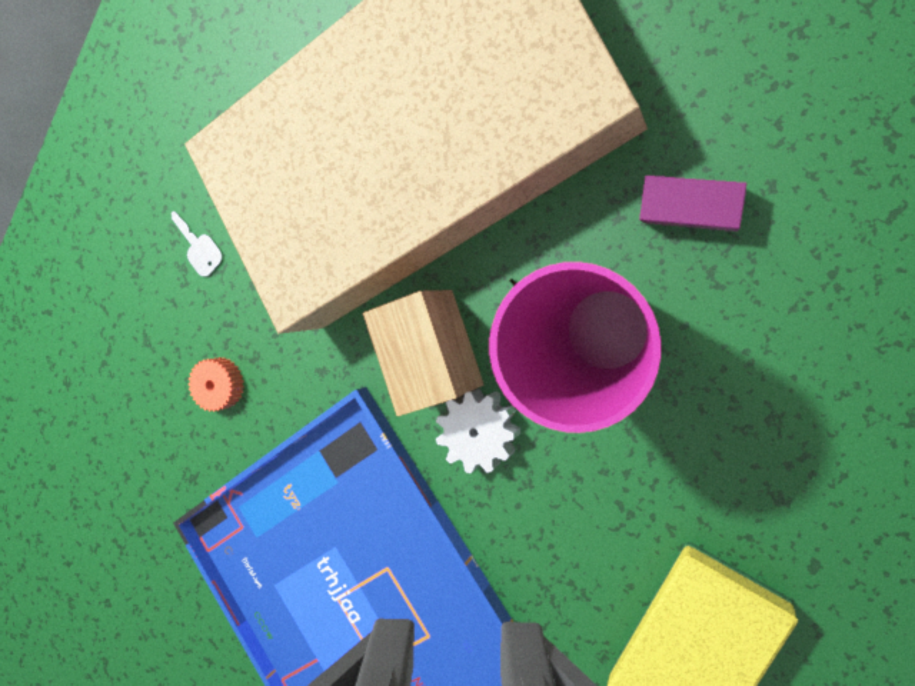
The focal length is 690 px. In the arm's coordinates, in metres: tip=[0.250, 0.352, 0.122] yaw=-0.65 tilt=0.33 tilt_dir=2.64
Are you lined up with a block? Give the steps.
Block: at (692, 203)
Going straight down, the gripper lands at: (618, 408)
Offset right in the image ≈ 0.022 m
Offset up in the image ≈ 0.091 m
Image right, in the arm's axes = (cos(yaw), sin(yaw)) = (cos(-0.65), sin(-0.65)) = (0.796, -0.605)
Image up, in the arm's axes = (-sin(yaw), cos(yaw)) = (0.605, 0.796)
Move = offset right · image right + offset up · image up = 0.022 · (0.796, -0.605) + 0.091 · (0.605, 0.796) = (0.073, 0.059) m
Goal = tip + move = (0.250, 0.352) + (0.073, 0.059) = (0.323, 0.411) m
Length of the move = √(0.073² + 0.059²) = 0.094 m
Lined up (within 0.02 m)? 0.094 ≥ 0.02, so no
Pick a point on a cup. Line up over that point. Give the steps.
Cup: at (575, 348)
Going straight down, the gripper lands at: (618, 408)
Offset right in the image ≈ -0.036 m
Offset up in the image ≈ 0.014 m
Image right, in the arm's axes = (cos(yaw), sin(yaw)) = (cos(-0.65), sin(-0.65)) = (0.796, -0.605)
Image up, in the arm's axes = (-sin(yaw), cos(yaw)) = (0.605, 0.796)
Move = offset right · image right + offset up · image up = -0.036 · (0.796, -0.605) + 0.014 · (0.605, 0.796) = (-0.020, 0.033) m
Goal = tip + move = (0.250, 0.352) + (-0.020, 0.033) = (0.230, 0.385) m
Length of the move = √((-0.020)² + 0.033²) = 0.039 m
Lined up before moving (within 0.02 m)? 0.039 ≥ 0.02, so no
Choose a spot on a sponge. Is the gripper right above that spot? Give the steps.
Sponge: at (705, 628)
Going straight down, the gripper lands at: (618, 408)
Offset right in the image ≈ 0.041 m
Offset up in the image ≈ -0.126 m
Image right, in the arm's axes = (cos(yaw), sin(yaw)) = (cos(-0.65), sin(-0.65)) = (0.796, -0.605)
Image up, in the arm's axes = (-sin(yaw), cos(yaw)) = (0.605, 0.796)
Move = offset right · image right + offset up · image up = 0.041 · (0.796, -0.605) + (-0.126) · (0.605, 0.796) = (-0.044, -0.125) m
Goal = tip + move = (0.250, 0.352) + (-0.044, -0.125) = (0.206, 0.227) m
Length of the move = √((-0.044)² + (-0.125)²) = 0.133 m
Lined up (within 0.02 m)? 0.133 ≥ 0.02, so no
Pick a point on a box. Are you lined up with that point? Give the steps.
Box: at (405, 143)
Going straight down, the gripper lands at: (618, 408)
Offset right in the image ≈ -0.121 m
Offset up in the image ≈ 0.121 m
Image right, in the arm's axes = (cos(yaw), sin(yaw)) = (cos(-0.65), sin(-0.65)) = (0.796, -0.605)
Image up, in the arm's axes = (-sin(yaw), cos(yaw)) = (0.605, 0.796)
Move = offset right · image right + offset up · image up = -0.121 · (0.796, -0.605) + 0.121 · (0.605, 0.796) = (-0.023, 0.170) m
Goal = tip + move = (0.250, 0.352) + (-0.023, 0.170) = (0.227, 0.522) m
Length of the move = √((-0.023)² + 0.170²) = 0.172 m
Lined up (within 0.02 m)? 0.172 ≥ 0.02, so no
